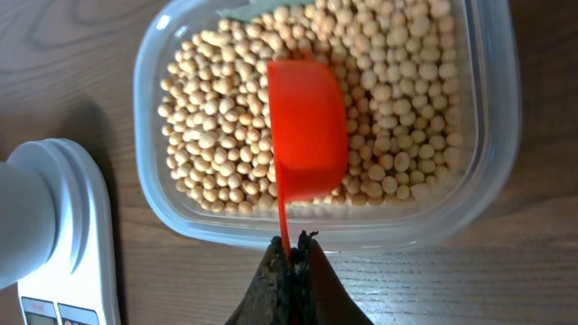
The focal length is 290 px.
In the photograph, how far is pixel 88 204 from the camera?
0.257 meters

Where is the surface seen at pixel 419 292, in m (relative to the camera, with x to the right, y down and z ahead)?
(0.073, 0.072, 0.159)

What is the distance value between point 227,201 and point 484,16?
4.90 inches

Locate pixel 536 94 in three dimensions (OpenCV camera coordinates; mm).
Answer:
(118, -31, 137)

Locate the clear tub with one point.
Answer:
(154, 181)

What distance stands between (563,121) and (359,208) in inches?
4.07

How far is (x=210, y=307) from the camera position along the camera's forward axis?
0.741ft

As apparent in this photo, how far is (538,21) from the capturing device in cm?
13.7

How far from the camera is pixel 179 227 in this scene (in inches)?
5.53

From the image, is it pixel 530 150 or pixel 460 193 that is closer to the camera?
pixel 460 193

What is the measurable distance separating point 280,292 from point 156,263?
0.224 meters

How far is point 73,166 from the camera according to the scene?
26.3 cm

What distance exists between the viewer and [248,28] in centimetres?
14.1

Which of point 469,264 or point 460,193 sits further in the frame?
point 469,264

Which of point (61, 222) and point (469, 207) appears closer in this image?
point (469, 207)

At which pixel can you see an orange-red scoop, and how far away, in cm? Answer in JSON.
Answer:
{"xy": [307, 126], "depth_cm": 10.4}

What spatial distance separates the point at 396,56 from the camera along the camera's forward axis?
0.115 m

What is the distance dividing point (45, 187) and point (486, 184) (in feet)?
1.035

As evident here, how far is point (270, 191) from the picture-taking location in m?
0.138
